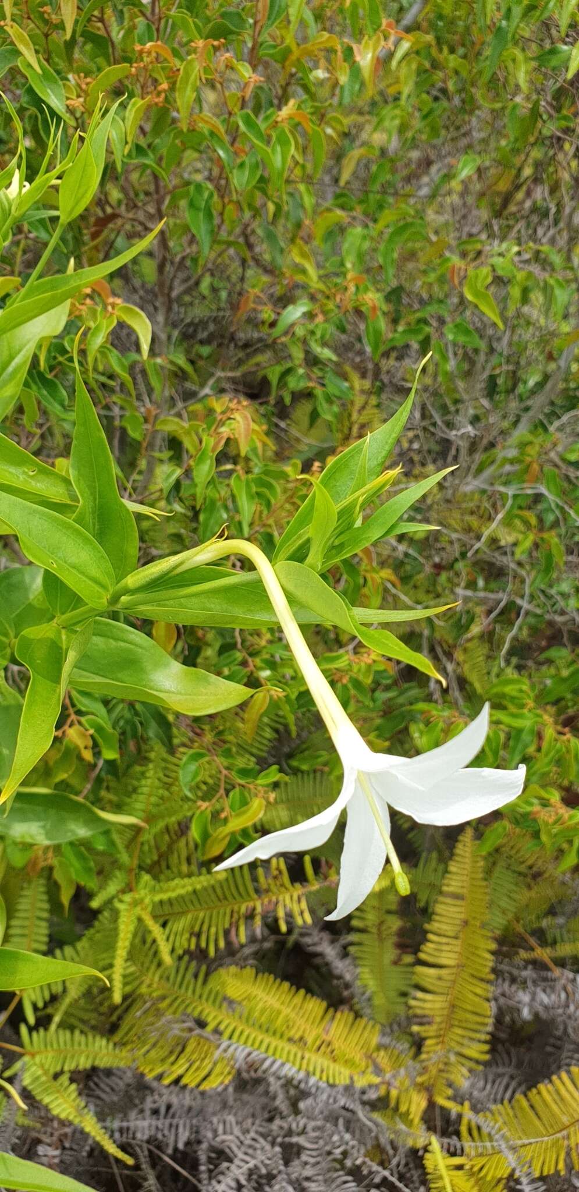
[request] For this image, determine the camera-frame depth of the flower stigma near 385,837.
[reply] Close to 14.3 inches.
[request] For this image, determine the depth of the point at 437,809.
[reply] Close to 12.9 inches.
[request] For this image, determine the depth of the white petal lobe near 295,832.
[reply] Close to 12.2 inches.
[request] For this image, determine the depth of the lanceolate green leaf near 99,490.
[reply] Close to 17.4 inches.
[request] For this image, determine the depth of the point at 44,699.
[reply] Close to 16.1 inches.
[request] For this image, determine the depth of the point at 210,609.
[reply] Close to 17.0 inches.
